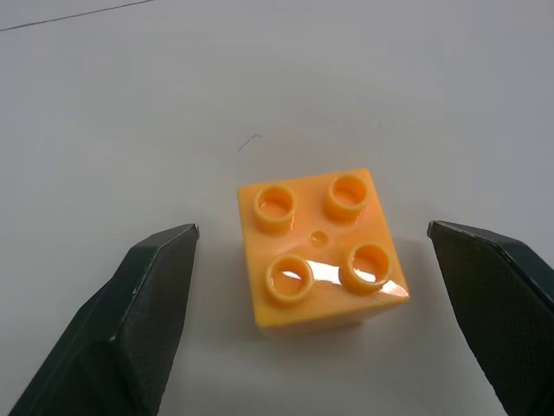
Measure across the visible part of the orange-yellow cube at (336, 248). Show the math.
Physical span ≈ 3.4 cm
Edge pixels: (246, 262), (391, 240)
Apparent span = √((391 − 246)² + (262 − 240)²) = 147 px
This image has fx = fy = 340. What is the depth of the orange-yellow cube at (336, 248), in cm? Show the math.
Distance = focal length × physical span / apparent span = 340 × 3.4 / 147 = 7.9 cm
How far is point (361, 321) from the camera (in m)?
0.086
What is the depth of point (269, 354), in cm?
8.6
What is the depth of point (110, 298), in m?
0.061
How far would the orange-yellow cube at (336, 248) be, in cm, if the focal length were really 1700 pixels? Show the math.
Distance = focal length × physical span / apparent span = 1700 × 3.4 / 147 = 39.3 cm
